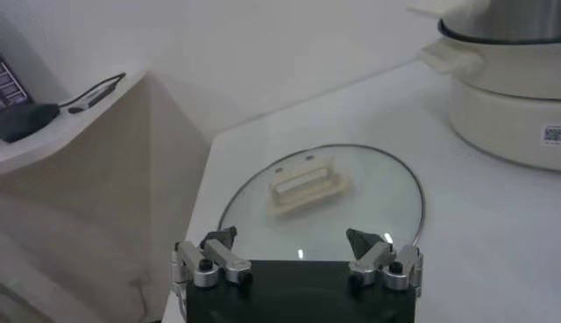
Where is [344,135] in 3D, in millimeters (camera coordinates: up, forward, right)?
(48, 514, 111)

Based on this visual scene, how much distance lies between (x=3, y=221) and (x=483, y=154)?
1171mm

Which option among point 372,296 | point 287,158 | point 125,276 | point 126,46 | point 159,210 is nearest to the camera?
point 372,296

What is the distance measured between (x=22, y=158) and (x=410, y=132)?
0.539m

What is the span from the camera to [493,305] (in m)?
0.240

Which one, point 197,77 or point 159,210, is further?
point 159,210

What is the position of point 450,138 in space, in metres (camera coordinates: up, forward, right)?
(0.035, 0.413, 0.242)

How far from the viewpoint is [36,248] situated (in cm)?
88.9

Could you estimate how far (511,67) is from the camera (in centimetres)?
27.5

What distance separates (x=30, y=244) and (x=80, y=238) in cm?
15.3

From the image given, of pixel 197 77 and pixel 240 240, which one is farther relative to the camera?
pixel 197 77

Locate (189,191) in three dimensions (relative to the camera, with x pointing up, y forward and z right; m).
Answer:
(-0.082, 0.820, -0.262)

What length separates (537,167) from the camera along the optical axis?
316 mm

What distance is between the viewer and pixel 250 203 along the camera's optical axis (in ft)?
1.471

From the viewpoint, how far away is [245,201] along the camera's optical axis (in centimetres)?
45.6

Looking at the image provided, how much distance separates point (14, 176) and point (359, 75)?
92.0 cm

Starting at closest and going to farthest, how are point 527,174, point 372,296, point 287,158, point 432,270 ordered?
point 372,296 → point 432,270 → point 527,174 → point 287,158

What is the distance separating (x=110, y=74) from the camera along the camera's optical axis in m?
0.636

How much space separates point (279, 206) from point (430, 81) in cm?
40.5

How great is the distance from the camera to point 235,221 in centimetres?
42.8

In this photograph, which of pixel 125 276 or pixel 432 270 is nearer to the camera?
pixel 432 270

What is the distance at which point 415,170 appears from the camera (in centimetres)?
38.8

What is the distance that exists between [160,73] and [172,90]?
0.044m
